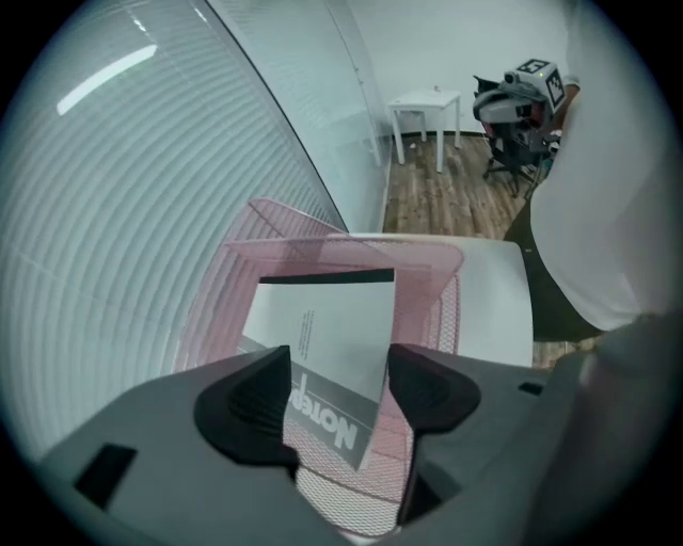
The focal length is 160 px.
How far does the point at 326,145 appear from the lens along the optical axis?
53.1 cm

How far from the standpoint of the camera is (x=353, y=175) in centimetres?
80.0

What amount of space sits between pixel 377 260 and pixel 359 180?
2.944 feet

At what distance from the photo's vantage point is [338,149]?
628 millimetres

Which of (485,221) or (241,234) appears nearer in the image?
(241,234)

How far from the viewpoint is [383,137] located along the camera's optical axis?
1.459 m

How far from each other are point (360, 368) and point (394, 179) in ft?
6.559

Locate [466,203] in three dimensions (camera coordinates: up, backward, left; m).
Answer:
(0.655, -1.237, -1.199)

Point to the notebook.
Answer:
(319, 331)

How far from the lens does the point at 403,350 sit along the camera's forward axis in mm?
72

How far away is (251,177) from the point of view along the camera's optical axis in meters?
0.293

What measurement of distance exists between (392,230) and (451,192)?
0.791 metres

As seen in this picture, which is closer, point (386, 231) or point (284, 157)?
point (284, 157)

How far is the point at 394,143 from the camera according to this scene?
6.489ft

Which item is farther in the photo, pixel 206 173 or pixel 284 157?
pixel 284 157

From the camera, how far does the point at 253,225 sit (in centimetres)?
27.3

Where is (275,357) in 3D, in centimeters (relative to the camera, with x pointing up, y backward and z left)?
(-4.0, -6.7, 3.0)

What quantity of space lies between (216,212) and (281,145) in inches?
10.38
